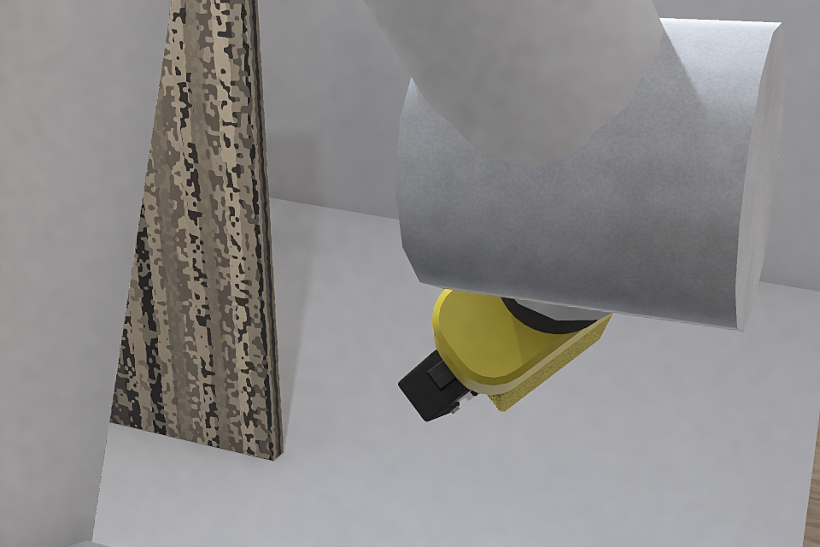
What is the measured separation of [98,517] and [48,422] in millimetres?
2196

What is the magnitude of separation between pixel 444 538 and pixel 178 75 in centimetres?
106.6

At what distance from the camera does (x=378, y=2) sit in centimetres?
26.6

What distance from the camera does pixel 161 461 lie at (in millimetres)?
2460

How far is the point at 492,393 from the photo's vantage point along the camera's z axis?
18.31 inches

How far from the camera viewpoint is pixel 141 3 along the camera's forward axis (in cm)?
18.8

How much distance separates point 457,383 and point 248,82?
176.8 cm

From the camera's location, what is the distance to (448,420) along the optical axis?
8.608 ft

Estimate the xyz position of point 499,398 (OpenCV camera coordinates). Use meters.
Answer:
(0.044, 0.061, 0.537)

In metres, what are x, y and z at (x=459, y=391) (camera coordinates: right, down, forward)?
(0.022, 0.052, 0.480)

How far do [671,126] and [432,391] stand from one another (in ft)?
0.791

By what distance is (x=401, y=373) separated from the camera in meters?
2.873

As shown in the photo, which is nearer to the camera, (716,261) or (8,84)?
(8,84)

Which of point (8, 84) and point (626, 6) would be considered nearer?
point (8, 84)

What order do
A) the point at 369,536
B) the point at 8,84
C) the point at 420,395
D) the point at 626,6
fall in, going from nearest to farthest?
the point at 8,84 < the point at 626,6 < the point at 420,395 < the point at 369,536

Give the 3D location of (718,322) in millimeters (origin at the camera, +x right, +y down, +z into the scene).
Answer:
(80, 13, 287)

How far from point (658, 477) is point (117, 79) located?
2.309 meters

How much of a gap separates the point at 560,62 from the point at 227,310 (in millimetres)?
2154

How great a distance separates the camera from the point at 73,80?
0.583 ft

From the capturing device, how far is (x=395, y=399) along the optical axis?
107.62 inches

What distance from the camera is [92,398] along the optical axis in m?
0.191

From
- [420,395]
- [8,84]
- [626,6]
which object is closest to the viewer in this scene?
[8,84]

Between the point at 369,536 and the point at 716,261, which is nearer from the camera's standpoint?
the point at 716,261
